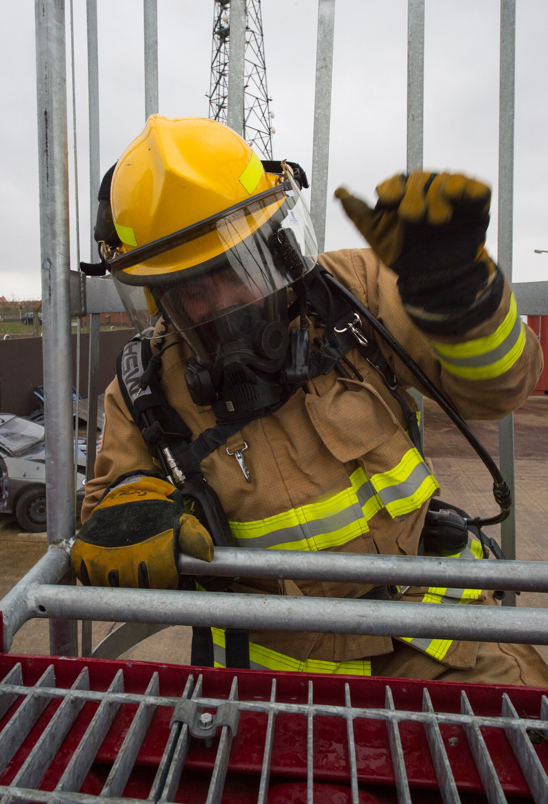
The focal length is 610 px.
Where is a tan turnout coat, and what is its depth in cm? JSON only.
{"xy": [326, 448], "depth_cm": 91.6}
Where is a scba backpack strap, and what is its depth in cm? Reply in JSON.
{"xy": [176, 440], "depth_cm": 93.8}
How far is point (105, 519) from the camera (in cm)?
78.4
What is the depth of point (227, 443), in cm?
93.0
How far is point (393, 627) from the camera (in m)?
0.555
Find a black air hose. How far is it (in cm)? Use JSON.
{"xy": [442, 403], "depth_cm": 91.5}
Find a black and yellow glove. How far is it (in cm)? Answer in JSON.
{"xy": [433, 246], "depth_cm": 69.7}
